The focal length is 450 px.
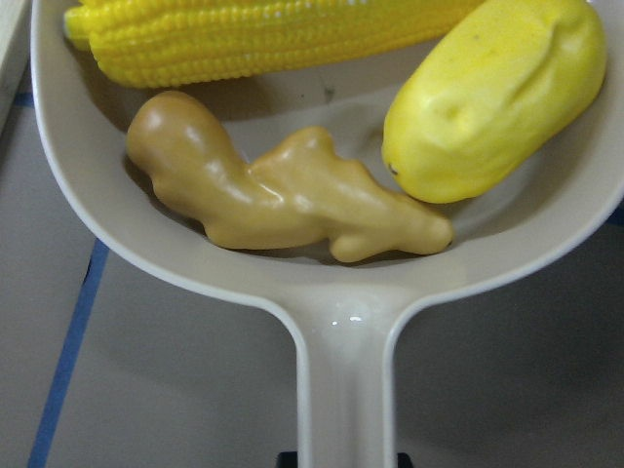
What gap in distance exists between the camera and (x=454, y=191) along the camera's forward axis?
169 millimetres

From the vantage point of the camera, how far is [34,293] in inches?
10.15

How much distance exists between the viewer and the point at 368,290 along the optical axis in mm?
154

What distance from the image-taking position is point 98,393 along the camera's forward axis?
0.245 m

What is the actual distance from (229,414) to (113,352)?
73mm

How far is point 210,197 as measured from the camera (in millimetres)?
173

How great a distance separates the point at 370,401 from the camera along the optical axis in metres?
0.136

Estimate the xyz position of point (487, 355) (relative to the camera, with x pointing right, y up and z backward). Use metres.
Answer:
(0.089, -0.060, -0.231)

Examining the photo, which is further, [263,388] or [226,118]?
[263,388]

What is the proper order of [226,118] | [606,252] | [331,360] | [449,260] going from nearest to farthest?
[331,360], [449,260], [226,118], [606,252]

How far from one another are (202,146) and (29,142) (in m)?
0.168

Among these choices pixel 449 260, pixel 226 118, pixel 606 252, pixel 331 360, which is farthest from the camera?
pixel 606 252

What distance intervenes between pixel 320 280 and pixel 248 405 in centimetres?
10.8

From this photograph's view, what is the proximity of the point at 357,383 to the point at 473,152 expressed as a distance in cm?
8.7

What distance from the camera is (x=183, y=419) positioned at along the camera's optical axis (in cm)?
23.8

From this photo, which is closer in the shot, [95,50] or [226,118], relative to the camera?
[95,50]

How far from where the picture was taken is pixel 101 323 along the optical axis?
0.252 metres

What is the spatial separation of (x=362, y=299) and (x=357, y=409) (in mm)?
34

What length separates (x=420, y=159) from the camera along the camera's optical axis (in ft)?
0.532

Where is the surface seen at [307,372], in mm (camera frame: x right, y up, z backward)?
(-1, -41, -136)

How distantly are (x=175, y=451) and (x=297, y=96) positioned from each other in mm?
191

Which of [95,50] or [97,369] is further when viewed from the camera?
[97,369]

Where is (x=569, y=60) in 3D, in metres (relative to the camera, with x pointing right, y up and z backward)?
(0.087, 0.060, -0.153)
